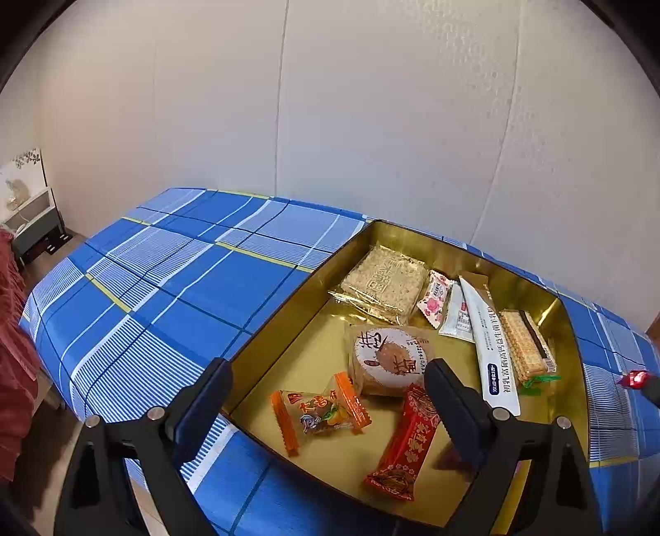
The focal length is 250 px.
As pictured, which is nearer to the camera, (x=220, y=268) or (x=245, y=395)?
(x=245, y=395)

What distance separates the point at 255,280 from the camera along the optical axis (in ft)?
0.913

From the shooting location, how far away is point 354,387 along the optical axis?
0.578 ft

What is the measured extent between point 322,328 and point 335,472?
0.422 feet

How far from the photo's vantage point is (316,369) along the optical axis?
7.87 inches

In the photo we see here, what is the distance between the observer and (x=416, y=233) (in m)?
0.294

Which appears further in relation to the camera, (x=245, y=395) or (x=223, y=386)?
(x=245, y=395)

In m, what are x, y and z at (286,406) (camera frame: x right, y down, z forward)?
(-0.028, 0.078, 0.153)

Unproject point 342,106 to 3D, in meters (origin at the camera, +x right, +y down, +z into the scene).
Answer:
(0.025, -0.300, 0.342)

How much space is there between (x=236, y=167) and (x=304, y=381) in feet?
1.529

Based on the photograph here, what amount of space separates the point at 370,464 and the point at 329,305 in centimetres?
15.5

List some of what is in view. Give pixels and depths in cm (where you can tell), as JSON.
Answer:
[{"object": "gold tray", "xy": [289, 313], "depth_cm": 19.3}, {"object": "pink floral packet", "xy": [433, 296], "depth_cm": 25.5}, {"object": "square cracker pack", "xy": [383, 285], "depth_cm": 25.2}, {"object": "bedside cabinet", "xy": [33, 222]}, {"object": "biscuit pack", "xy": [526, 346], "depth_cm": 19.4}, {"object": "long red packet", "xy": [406, 437], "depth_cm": 13.9}]

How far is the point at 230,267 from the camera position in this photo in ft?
0.955

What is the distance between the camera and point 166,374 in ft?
0.574

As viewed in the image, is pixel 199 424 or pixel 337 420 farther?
pixel 337 420

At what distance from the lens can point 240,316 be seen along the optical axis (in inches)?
9.27

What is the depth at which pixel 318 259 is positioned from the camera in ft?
1.040

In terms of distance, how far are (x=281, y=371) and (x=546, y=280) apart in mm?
479
